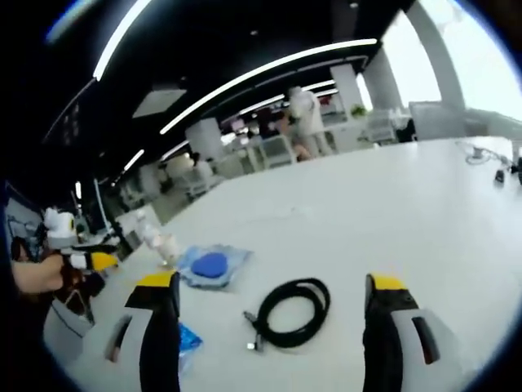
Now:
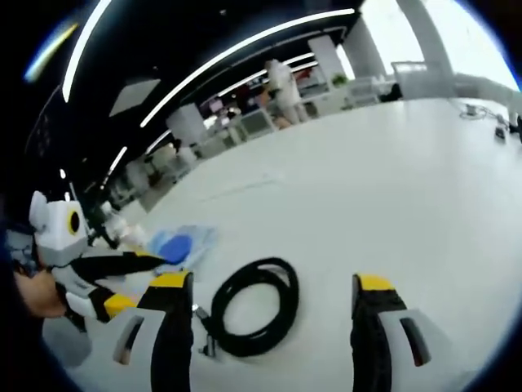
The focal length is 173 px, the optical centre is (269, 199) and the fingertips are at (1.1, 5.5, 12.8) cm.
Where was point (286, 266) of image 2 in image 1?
[321, 285]
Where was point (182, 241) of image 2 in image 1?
[217, 258]
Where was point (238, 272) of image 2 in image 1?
[280, 287]
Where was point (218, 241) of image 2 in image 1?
[255, 262]
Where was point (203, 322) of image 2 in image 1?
[253, 324]
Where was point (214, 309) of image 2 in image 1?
[261, 314]
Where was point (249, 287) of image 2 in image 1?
[288, 298]
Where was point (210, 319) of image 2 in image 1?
[258, 322]
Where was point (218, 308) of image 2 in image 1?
[263, 313]
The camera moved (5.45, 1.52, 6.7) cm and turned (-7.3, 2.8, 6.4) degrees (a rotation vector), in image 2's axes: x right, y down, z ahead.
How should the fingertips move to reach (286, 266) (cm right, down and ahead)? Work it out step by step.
Match in image 1: (321, 285)
Lens distortion: too large to triangulate
Depth by eye ≈ 17.2 cm
Right of the camera ≈ 1.8 cm
Down from the camera ≈ 7.1 cm
From the fingertips = (right, down, depth) − fingertips = (1.8, 7.1, 17.2) − (1.1, 5.5, 12.8) = (0.7, 1.6, 4.4) cm
Between the fingers? no
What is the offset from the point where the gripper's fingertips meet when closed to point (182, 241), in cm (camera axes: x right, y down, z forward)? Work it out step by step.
Match in image 1: (217, 258)
Lens distortion: too large to triangulate
Depth by eye ≈ 30.8 cm
Right of the camera ≈ -17.5 cm
Down from the camera ≈ 8.4 cm
From the fingertips = (right, down, depth) − fingertips = (-17.5, 8.4, 30.8) − (1.1, 5.5, 12.8) = (-18.6, 2.9, 18.0) cm
Between the fingers? no
